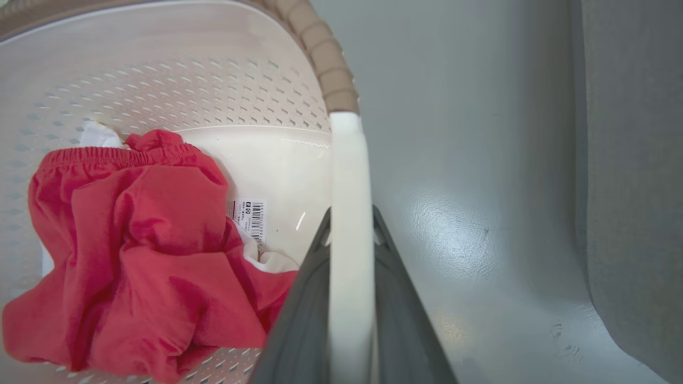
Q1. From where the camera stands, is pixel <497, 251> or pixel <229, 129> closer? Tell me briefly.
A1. Pixel <229, 129>, it seems.

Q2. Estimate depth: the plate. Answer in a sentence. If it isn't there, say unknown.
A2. unknown

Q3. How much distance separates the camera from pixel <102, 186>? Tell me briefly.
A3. Looks like 6.9 inches.

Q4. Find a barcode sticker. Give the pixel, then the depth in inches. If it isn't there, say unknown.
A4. <250, 216>, 9.1 inches

